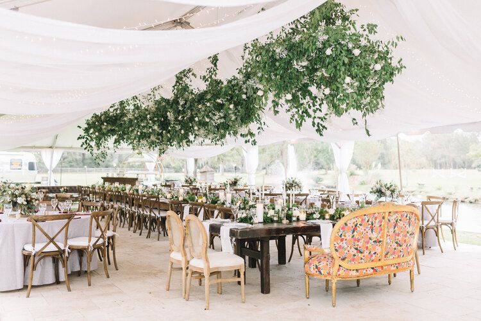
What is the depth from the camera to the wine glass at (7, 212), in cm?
607.8
